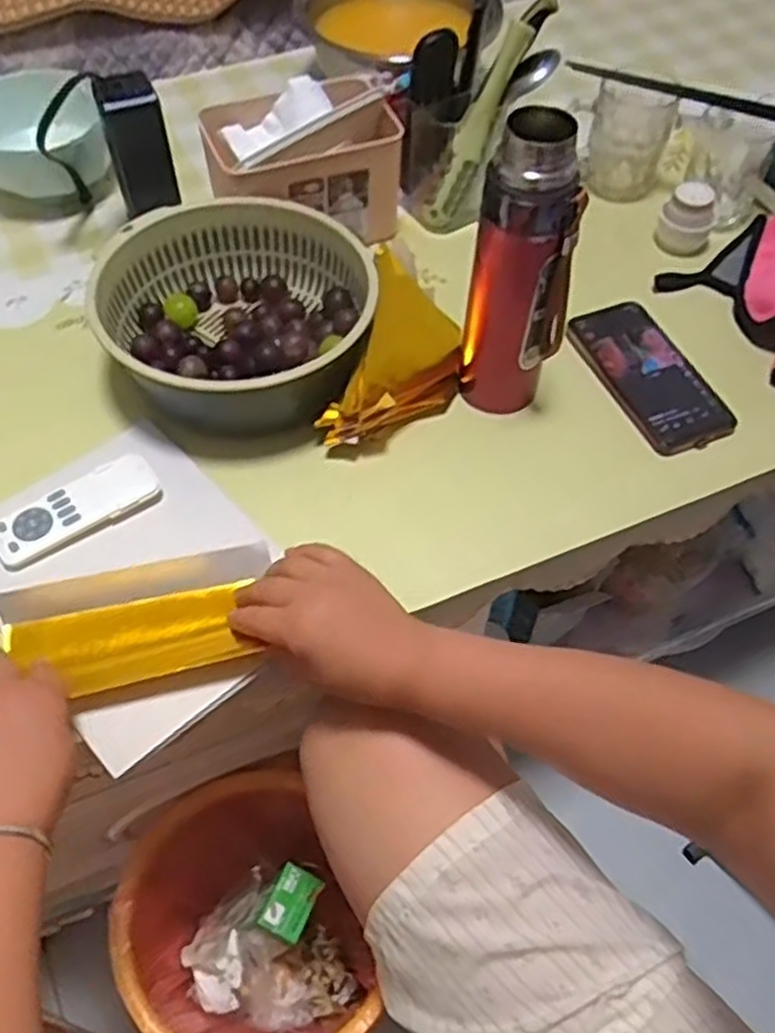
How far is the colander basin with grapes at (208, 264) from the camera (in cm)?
65.9
